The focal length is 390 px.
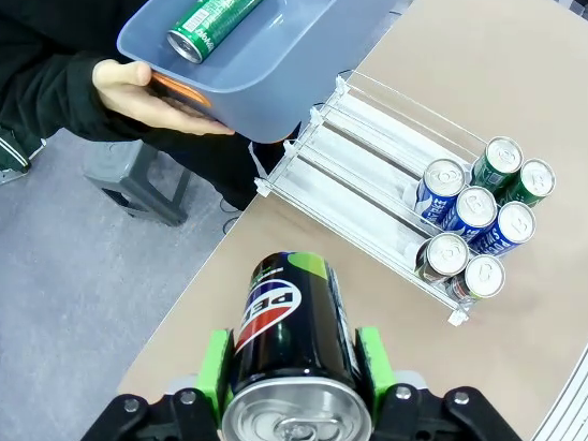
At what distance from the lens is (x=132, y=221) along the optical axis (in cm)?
168.3

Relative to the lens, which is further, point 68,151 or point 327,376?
point 68,151

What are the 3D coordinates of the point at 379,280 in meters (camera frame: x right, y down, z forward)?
(0.127, 0.089, 0.562)

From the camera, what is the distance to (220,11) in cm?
37.0

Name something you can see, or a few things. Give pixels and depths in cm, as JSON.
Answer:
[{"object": "held can", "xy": [293, 332], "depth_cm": 12.5}, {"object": "dispenser", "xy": [366, 164], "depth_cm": 60.9}]

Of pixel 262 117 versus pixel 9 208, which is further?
pixel 9 208

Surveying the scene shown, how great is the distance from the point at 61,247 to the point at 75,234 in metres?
0.110

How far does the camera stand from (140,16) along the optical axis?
34.5 cm

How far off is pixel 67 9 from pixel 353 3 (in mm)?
341

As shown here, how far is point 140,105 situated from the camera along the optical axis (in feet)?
1.163

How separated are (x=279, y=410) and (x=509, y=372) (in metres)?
0.533

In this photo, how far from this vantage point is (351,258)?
57.8 centimetres

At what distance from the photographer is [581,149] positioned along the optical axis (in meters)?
0.552

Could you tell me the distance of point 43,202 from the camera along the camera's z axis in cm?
181.4

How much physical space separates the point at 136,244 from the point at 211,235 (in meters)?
0.371

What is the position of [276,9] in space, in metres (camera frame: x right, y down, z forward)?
(-0.022, -0.259, 0.425)

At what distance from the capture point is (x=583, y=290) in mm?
495

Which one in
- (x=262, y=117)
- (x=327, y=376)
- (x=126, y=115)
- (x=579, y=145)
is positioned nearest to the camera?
(x=327, y=376)
